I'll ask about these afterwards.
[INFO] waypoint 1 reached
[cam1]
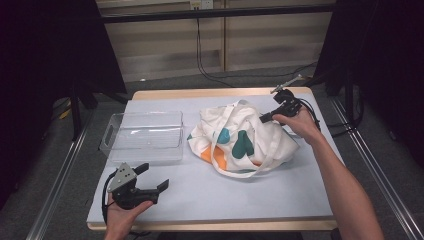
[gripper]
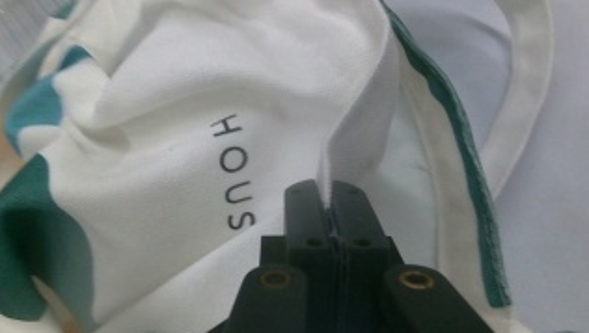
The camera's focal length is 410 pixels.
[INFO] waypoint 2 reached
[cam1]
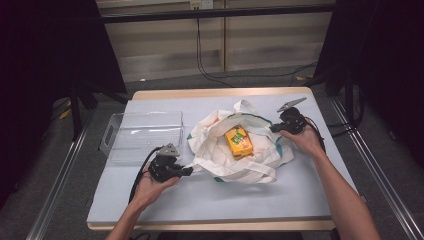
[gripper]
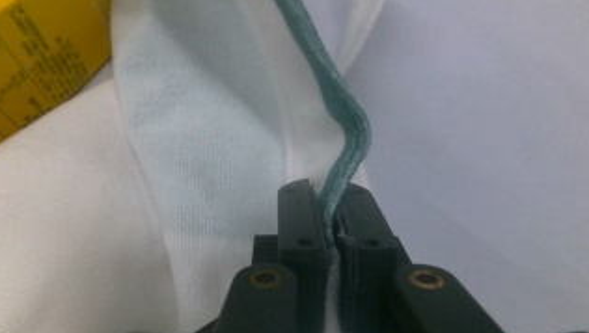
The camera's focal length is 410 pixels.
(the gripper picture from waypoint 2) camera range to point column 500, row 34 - 16.6 centimetres
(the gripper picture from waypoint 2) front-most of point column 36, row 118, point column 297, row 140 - Point column 297, row 140
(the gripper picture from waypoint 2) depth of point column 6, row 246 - 7.4 centimetres
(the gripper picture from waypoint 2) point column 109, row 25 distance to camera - 14.6 centimetres
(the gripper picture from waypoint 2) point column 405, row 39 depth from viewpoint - 16.4 centimetres
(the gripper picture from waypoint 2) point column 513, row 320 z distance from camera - 11.8 centimetres
